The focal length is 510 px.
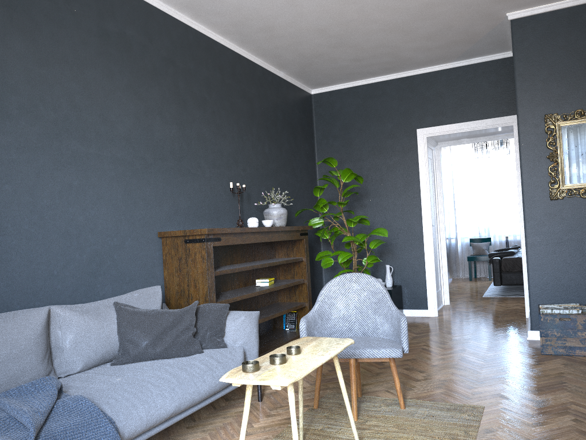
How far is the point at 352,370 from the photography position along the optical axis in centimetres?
295

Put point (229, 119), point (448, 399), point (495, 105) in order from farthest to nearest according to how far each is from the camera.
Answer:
point (495, 105) → point (229, 119) → point (448, 399)

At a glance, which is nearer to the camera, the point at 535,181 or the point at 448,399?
the point at 448,399

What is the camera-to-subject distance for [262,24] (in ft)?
15.0

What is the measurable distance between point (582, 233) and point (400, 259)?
7.33 ft

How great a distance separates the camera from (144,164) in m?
3.78

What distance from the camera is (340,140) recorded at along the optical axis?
21.8 ft

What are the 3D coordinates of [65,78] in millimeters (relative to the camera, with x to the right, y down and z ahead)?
(-1426, -935, 3181)

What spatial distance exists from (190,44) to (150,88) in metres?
0.74

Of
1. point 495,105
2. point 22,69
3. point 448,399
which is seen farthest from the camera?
point 495,105

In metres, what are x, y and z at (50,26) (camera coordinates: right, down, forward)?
(-1.48, -1.23, 3.10)

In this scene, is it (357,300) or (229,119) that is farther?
(229,119)

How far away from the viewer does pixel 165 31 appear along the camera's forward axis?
4.10 metres

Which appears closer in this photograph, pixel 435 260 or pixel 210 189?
pixel 210 189

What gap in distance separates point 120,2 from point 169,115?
0.87 m

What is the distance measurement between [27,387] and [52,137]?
158 centimetres

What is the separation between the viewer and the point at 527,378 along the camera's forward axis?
11.5 feet

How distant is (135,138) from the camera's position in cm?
372

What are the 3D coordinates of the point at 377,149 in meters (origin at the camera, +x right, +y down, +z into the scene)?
(1.07, -1.00, 6.42)

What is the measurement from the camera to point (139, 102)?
3.78 metres

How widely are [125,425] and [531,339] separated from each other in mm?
3798

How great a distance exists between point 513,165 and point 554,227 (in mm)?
5838

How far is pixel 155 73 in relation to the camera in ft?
13.0
